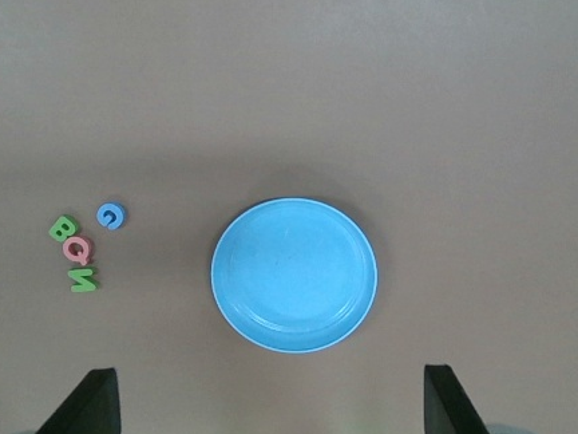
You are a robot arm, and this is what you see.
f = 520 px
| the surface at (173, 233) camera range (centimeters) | 64.1 |
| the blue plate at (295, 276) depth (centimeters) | 64.1 |
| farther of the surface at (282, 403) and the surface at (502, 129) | surface at (282, 403) |
